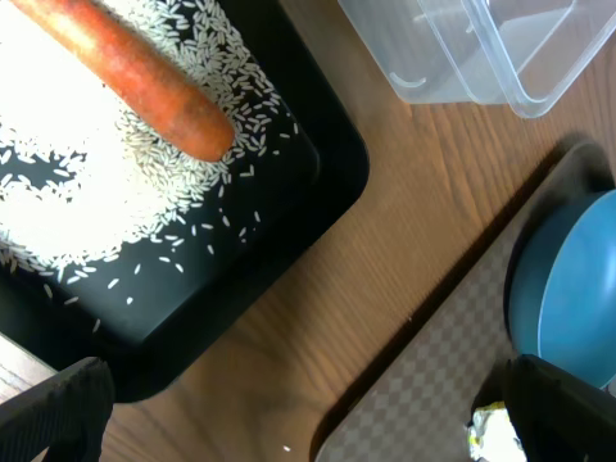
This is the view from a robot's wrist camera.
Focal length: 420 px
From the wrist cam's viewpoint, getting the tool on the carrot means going up.
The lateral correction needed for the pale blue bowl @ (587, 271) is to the right.
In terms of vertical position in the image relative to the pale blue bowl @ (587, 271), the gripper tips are further down.
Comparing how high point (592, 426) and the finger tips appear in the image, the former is lower.
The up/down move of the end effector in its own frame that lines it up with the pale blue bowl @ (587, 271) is 0.154m down.
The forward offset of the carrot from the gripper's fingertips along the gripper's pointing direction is 0.125m.
